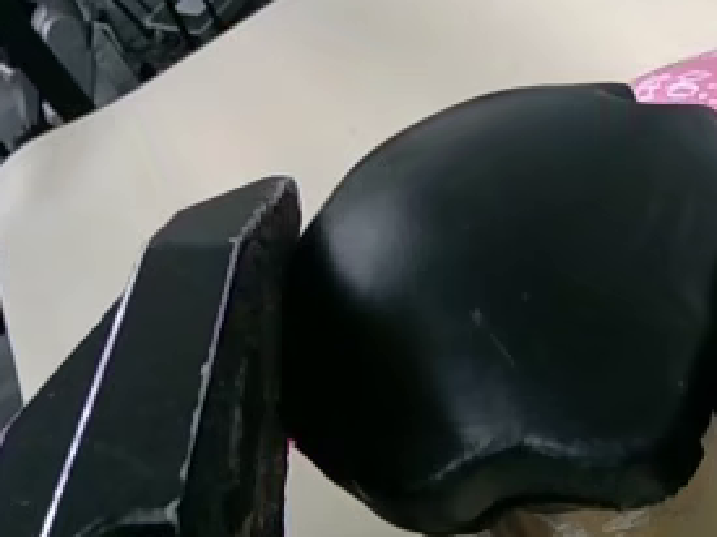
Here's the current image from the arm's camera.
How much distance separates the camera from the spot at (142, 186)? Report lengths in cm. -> 68.1 centimetres
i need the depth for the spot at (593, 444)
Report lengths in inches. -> 2.8 inches
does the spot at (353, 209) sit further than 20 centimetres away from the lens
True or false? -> false
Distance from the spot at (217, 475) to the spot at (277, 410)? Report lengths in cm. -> 2.0 centimetres
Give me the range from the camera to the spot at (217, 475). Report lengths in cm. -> 6.6 centimetres
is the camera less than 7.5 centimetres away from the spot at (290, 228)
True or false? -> false
